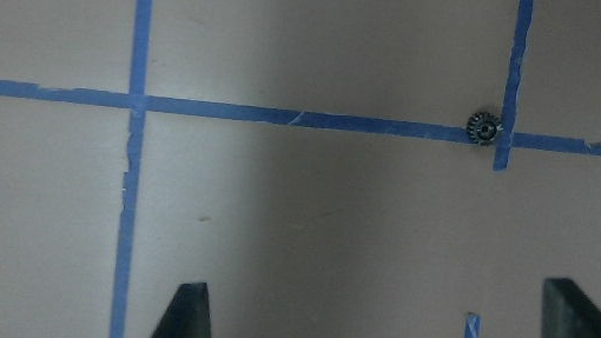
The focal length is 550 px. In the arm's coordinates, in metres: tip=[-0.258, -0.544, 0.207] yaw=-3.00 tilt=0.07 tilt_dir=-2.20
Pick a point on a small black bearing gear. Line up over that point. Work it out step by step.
Small black bearing gear: at (484, 126)
Where the gripper would land: (337, 163)
Error right in the image: about 0.098 m
Error up in the image: about 0.021 m
Image right, in the arm's axes = (cos(yaw), sin(yaw)) = (cos(-3.00), sin(-3.00)) = (-0.990, -0.141)
Image up, in the arm's axes = (-sin(yaw), cos(yaw)) = (0.141, -0.990)
Move = error right * image right + error up * image up = 0.098 * (-0.990, -0.141) + 0.021 * (0.141, -0.990) = (-0.094, -0.035) m
Goal = tip + move = (-0.258, -0.544) + (-0.094, -0.035) = (-0.352, -0.579) m
Length of the move = sqrt((-0.094)^2 + (-0.035)^2) = 0.100 m
Lined up before the move (within 0.02 m)? 0.100 >= 0.02, so no
